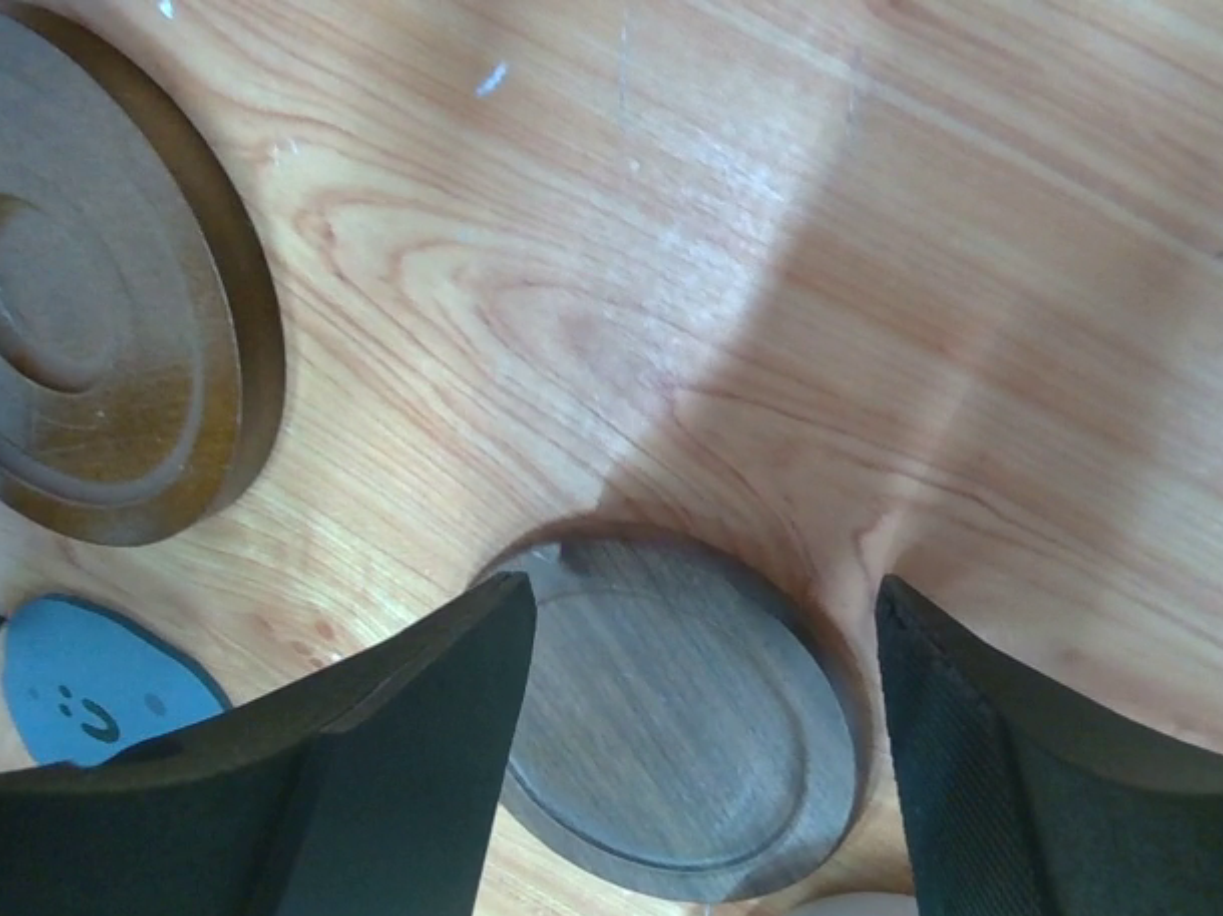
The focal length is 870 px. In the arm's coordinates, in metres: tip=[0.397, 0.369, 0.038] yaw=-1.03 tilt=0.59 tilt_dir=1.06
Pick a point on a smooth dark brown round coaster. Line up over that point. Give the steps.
Smooth dark brown round coaster: pixel (682, 724)
Spot straight below the gripper: (706, 574)
Gap right in the image ~ -0.008 m
Gap up in the image ~ -0.038 m
Image right, in the arm's axes = (cos(yaw), sin(yaw)) = (cos(-1.03), sin(-1.03)) = (0.515, -0.857)
Image up, in the arm's axes = (-sin(yaw), cos(yaw)) = (0.857, 0.515)
Move = gap right * image right + gap up * image up = -0.008 * (0.515, -0.857) + (-0.038) * (0.857, 0.515) = (-0.037, -0.013) m
New position = tip + move = (0.397, 0.369) + (-0.037, -0.013) = (0.360, 0.356) m
Length of the move = sqrt((-0.037)**2 + (-0.013)**2) = 0.039 m
Lined up before moving (within 0.02 m)? 0.039 >= 0.02, so no
